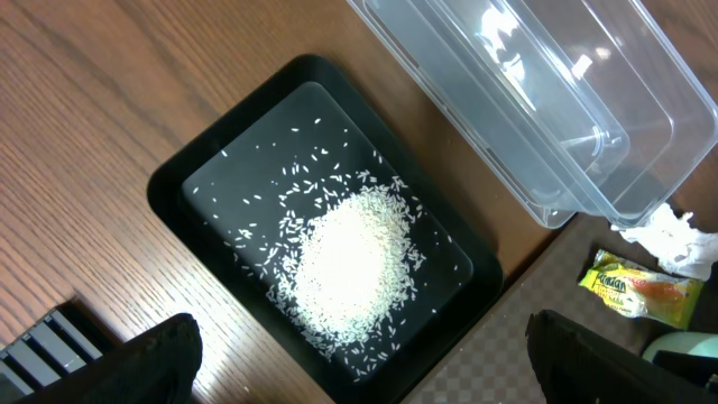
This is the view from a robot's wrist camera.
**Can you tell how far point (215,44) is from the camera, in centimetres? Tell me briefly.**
Point (215,44) is at a depth of 32.9 centimetres.

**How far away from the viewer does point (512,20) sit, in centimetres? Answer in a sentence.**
From where the picture was taken, point (512,20) is about 37.1 centimetres away.

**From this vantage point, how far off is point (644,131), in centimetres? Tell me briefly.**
Point (644,131) is at a depth of 34.1 centimetres.

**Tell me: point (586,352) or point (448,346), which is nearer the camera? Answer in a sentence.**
When point (586,352) and point (448,346) are compared by distance to the camera, the closer is point (586,352).

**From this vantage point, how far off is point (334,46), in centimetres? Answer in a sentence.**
Relative to the camera, point (334,46) sits at a depth of 34.6 centimetres.

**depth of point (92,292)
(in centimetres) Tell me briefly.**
Point (92,292) lies at roughly 31.0 centimetres from the camera.

